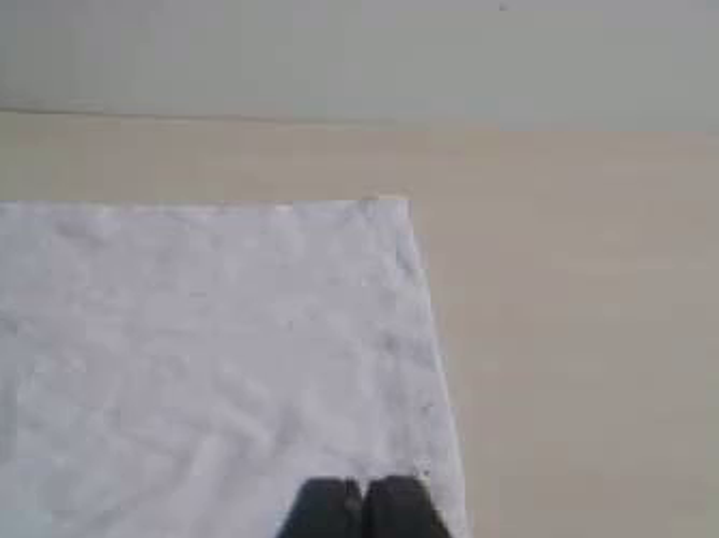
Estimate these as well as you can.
### What is the distance between the camera and point x=506, y=498?
Point x=506, y=498 sits about 39.8 cm away.

### Depth to the hem seen at x=433, y=399, please.
I'd say 44.5 cm.

### What's the depth of point x=674, y=528 in this frame?
Somewhere near 38.9 cm.

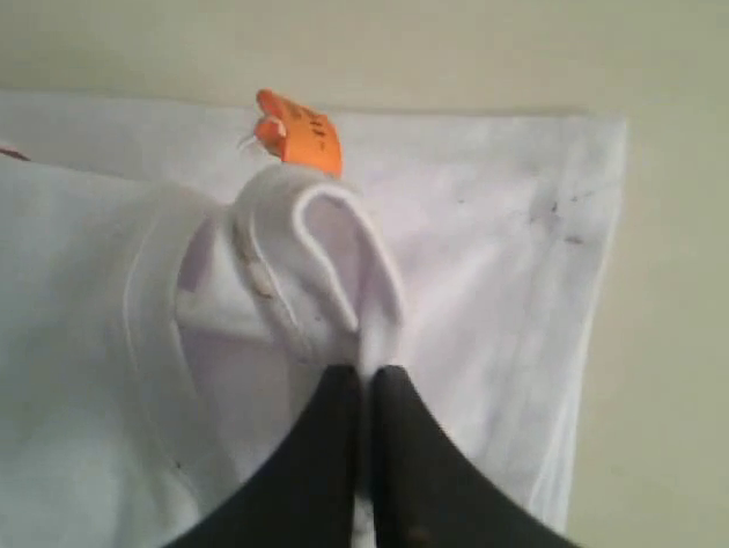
### What is the distance between the camera and point x=701, y=476?
Point x=701, y=476 sits about 19.1 cm away.

### Depth to point x=372, y=386, please.
I'd say 10.8 cm.

### What's the depth of point x=528, y=447 in this frame?
Somewhere near 19.5 cm.

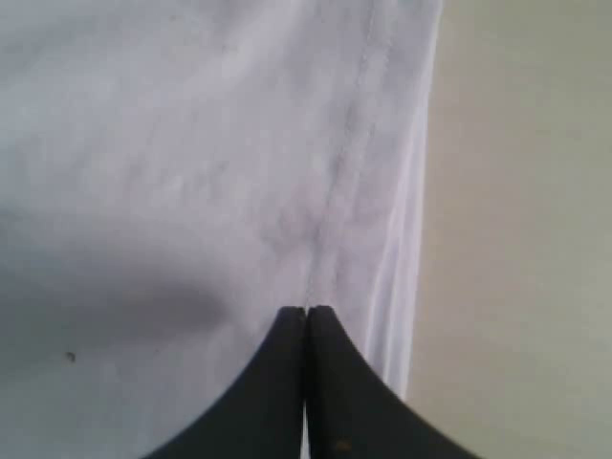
### What is the distance between the camera and point x=445, y=289?
Point x=445, y=289 sits about 14.6 cm away.

### Depth to point x=538, y=84, please.
I'd say 14.6 cm.

### What's the depth of point x=542, y=390 in this frame?
Somewhere near 14.4 cm.

